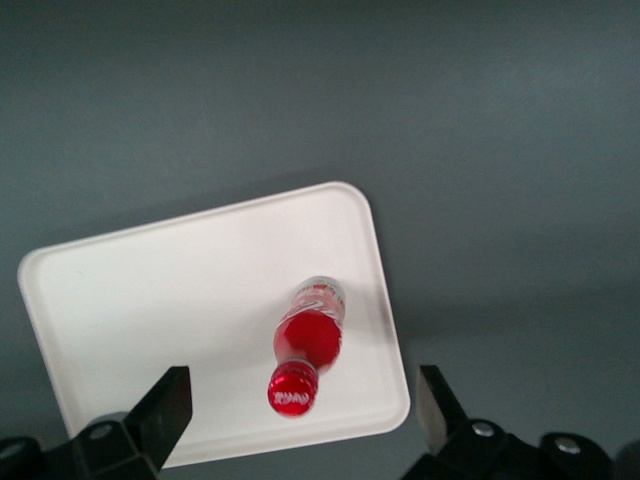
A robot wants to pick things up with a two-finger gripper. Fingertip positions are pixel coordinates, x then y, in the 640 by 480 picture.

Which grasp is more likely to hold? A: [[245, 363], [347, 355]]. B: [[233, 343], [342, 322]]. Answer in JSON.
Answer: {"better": "A", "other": "slips"}

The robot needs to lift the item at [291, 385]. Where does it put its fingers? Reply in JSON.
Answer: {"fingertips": [[265, 324], [349, 397]]}

